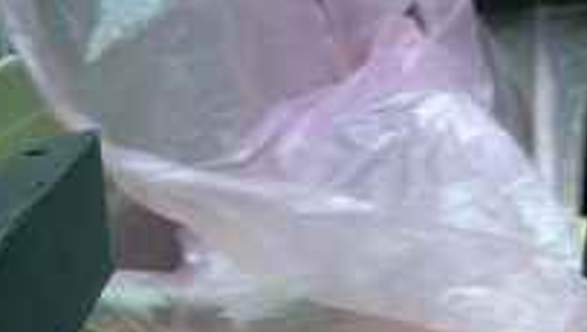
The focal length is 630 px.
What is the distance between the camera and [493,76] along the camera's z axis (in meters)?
0.27

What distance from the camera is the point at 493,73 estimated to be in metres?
0.27

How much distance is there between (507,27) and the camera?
0.27 metres

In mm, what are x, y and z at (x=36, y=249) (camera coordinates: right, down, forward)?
(-32, 11, 79)

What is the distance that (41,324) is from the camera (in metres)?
0.08

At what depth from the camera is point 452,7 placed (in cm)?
26.4

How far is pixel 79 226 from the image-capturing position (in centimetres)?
9.3

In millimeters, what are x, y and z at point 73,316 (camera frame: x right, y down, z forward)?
(-32, 22, 92)

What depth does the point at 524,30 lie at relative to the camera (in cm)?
26.3

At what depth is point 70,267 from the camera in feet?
0.30

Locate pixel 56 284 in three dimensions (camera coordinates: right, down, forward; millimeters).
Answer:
(-32, 16, 86)

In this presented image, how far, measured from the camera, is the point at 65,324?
8.9 cm
